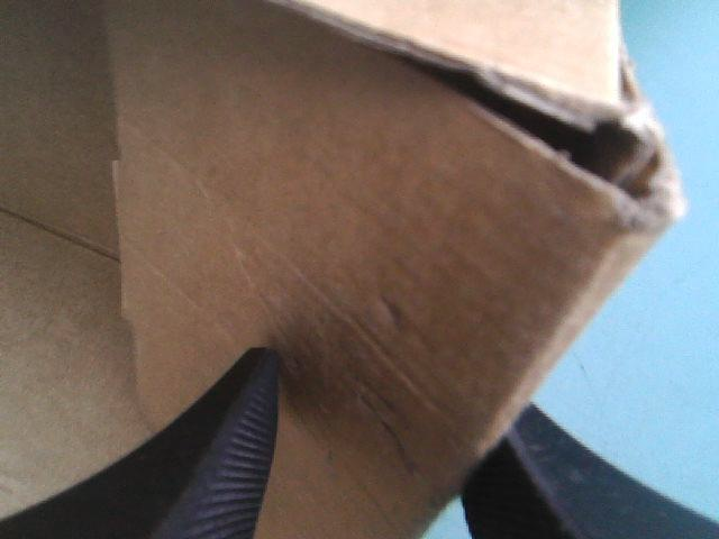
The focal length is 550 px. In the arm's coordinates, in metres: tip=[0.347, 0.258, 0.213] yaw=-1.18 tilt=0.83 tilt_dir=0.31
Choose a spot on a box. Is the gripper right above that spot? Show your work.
Box: pixel (371, 225)
Spot straight below the gripper: (364, 389)
Offset right in the picture: about -0.004 m
Offset up in the picture: about 0.018 m
Picture right, in the arm's axes = (cos(yaw), sin(yaw)) = (cos(-1.18), sin(-1.18)) = (0.381, -0.925)
Picture up, in the arm's axes = (-sin(yaw), cos(yaw)) = (0.925, 0.381)
Move = offset right * picture right + offset up * picture up = -0.004 * (0.381, -0.925) + 0.018 * (0.925, 0.381) = (0.015, 0.011) m
Target = tip + move = (0.347, 0.258) + (0.015, 0.011) = (0.362, 0.269) m
Length of the move = sqrt(0.015^2 + 0.011^2) = 0.019 m
Lined up (within 0.02 m)? 0.019 < 0.02, so yes
